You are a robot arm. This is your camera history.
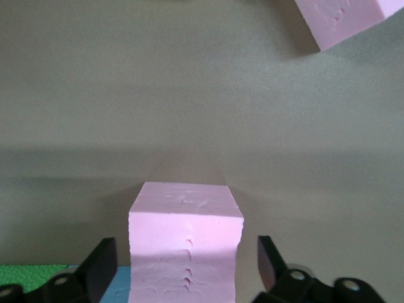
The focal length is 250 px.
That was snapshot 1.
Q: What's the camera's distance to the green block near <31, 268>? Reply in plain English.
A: The green block near <31, 268> sits about 19 centimeters away.
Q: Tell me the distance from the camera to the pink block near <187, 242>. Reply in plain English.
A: Around 13 centimeters.
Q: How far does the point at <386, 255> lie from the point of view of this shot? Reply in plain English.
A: That's 21 centimeters.
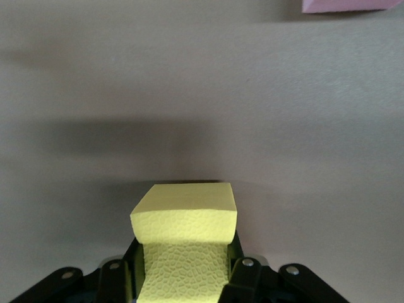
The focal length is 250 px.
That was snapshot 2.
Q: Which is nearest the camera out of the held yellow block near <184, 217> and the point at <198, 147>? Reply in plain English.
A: It's the held yellow block near <184, 217>.
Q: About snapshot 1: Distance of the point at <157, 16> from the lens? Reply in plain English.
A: 17 centimeters, roughly.
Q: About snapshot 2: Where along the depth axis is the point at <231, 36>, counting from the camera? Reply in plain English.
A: It's 18 centimeters away.
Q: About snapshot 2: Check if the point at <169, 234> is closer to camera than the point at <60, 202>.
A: yes
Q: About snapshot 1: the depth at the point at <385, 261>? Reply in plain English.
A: Estimated at 21 centimeters.
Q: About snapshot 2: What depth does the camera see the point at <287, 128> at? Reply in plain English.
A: The point at <287, 128> sits about 19 centimeters away.
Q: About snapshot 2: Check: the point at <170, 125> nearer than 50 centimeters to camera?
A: yes
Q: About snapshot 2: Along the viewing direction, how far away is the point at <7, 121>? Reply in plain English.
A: 22 centimeters from the camera.
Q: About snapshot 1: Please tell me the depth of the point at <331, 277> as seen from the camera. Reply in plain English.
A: About 21 centimeters from the camera.
